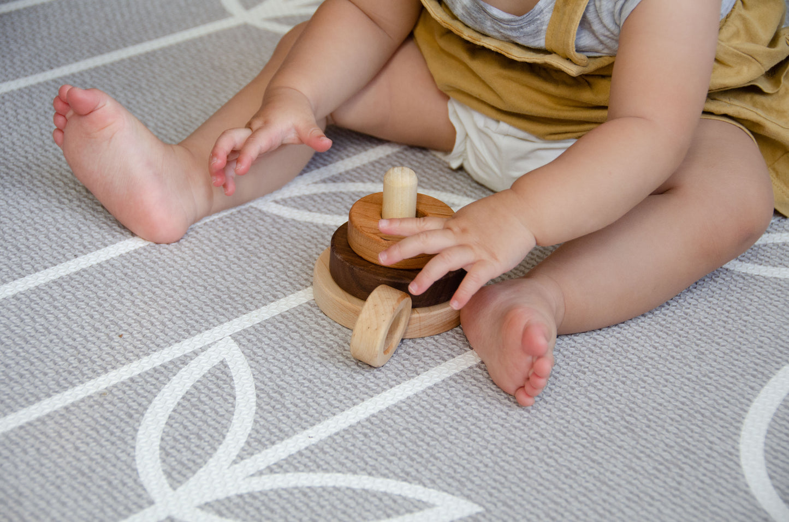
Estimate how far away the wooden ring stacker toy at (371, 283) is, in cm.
119.4
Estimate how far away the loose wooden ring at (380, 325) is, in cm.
116.8
